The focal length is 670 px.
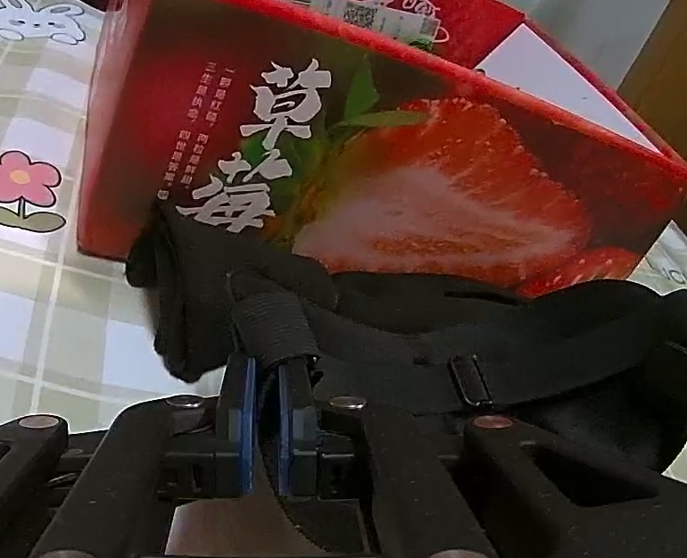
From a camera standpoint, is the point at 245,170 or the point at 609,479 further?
the point at 245,170

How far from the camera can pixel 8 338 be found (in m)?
0.222

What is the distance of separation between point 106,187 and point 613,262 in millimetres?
275

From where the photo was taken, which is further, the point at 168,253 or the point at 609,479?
the point at 168,253

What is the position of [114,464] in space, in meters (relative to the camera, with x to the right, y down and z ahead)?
(-0.029, 0.025, 0.081)

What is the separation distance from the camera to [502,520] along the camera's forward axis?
0.081 metres

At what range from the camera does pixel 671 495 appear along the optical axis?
7.2 cm

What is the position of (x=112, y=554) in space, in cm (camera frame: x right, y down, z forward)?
(-2.3, 2.9, 6.2)

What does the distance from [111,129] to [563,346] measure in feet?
0.620

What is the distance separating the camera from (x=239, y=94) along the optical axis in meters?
0.236

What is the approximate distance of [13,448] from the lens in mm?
82

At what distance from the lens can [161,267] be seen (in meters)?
0.254

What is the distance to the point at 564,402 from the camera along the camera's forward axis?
23.9 centimetres

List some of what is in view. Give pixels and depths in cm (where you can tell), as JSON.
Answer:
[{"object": "elastic strap", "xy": [542, 351]}, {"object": "red strawberry box", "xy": [364, 145], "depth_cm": 26.6}]

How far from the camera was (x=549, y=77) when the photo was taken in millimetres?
451

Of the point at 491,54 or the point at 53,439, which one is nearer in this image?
the point at 53,439

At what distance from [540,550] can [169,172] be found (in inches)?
8.52

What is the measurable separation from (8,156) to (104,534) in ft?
0.915
